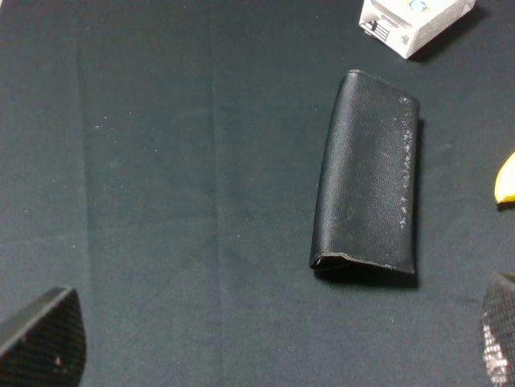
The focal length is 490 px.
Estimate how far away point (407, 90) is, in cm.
46.1
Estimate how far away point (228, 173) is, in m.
0.416
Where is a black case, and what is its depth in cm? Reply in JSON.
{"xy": [364, 215], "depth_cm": 35.9}
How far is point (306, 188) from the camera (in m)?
0.408
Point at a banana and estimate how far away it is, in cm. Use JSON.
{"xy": [501, 183], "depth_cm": 38.7}
